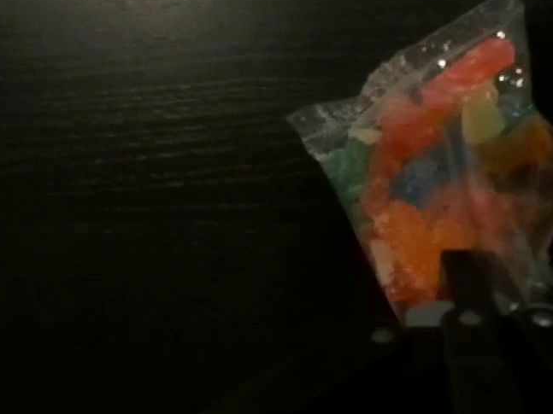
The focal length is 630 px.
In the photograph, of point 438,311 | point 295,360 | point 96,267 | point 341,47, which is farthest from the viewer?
point 96,267

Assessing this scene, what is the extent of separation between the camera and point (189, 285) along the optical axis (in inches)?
10.44

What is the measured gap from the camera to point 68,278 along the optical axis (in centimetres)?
26.9

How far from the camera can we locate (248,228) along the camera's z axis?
0.259 m

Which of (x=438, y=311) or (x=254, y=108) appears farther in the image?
(x=254, y=108)

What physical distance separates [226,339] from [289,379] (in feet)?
0.541

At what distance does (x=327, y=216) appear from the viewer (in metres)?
0.256

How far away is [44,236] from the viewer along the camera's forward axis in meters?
0.267

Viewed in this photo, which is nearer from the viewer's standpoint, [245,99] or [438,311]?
[438,311]

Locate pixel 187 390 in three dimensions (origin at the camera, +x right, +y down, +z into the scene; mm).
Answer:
(-38, 79, 273)

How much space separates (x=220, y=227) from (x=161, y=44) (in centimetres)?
7.5

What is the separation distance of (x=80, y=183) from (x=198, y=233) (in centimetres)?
5.0

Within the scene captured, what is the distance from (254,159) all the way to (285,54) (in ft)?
0.141

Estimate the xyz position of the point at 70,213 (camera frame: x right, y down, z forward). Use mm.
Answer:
(-82, 3, 264)

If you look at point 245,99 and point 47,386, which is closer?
point 245,99

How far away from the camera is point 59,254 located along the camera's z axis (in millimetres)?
268

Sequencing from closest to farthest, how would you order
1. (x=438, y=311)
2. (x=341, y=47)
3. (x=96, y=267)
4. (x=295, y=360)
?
(x=295, y=360), (x=438, y=311), (x=341, y=47), (x=96, y=267)

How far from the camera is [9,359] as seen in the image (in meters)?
0.277

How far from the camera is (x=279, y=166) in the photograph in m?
0.255

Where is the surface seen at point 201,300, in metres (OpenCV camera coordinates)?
(-0.031, 0.039, 0.266)

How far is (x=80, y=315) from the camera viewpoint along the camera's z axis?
272 mm

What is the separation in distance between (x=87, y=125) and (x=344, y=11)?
0.110 m

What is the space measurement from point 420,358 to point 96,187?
0.178m
